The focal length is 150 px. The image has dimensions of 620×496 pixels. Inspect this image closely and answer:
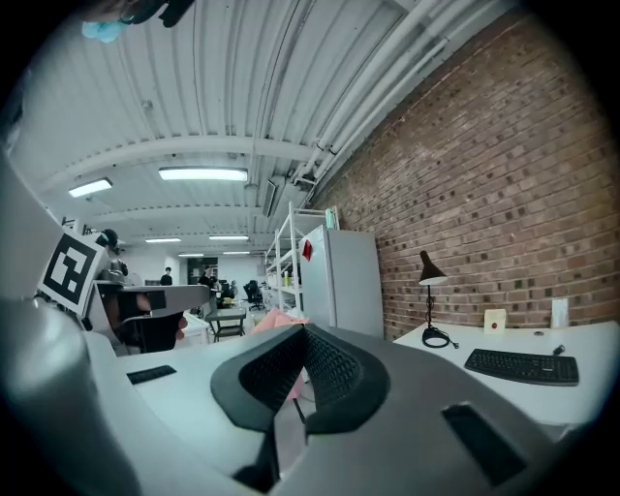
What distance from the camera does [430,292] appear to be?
818mm

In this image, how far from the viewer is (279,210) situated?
115.88 inches

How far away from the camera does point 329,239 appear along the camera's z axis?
1.04m

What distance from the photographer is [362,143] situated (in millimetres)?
1343

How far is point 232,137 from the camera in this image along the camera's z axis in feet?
4.51

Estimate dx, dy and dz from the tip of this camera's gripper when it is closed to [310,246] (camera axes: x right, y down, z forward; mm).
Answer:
(20, -94, 1070)

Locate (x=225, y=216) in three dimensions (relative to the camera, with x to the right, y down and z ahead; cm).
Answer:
(-208.6, -87.8, 334.1)

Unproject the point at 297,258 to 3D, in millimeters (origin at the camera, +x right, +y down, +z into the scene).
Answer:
(-124, 74, 1654)

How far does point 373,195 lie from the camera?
1.29 metres

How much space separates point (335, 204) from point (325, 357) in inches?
78.20

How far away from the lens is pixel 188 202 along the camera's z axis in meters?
2.57

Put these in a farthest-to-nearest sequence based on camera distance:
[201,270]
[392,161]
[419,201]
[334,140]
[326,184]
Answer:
[201,270] → [326,184] → [334,140] → [392,161] → [419,201]

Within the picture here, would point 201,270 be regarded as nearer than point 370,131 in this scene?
No

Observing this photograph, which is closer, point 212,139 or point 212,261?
point 212,139

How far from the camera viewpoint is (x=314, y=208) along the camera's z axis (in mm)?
2548

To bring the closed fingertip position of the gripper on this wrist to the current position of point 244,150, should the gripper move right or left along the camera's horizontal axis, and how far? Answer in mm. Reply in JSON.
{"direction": "left", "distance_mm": 765}

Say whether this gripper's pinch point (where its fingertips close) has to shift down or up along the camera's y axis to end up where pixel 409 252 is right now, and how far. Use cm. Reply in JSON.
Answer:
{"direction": "up", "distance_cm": 4.8}

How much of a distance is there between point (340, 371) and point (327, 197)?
7.297 feet

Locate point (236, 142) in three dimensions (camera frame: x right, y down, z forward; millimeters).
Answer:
(-842, -1274, 1392)

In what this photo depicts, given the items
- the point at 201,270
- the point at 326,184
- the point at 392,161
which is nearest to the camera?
the point at 392,161

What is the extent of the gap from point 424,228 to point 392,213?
31.2 centimetres

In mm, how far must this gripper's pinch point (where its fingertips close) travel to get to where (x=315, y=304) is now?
1096

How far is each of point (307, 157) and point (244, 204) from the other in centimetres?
194.1

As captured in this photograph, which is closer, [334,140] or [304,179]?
[334,140]

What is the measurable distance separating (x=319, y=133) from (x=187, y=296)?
2.12m

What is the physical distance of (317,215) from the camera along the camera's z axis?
1.69 metres

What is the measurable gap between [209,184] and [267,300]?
8.291 ft
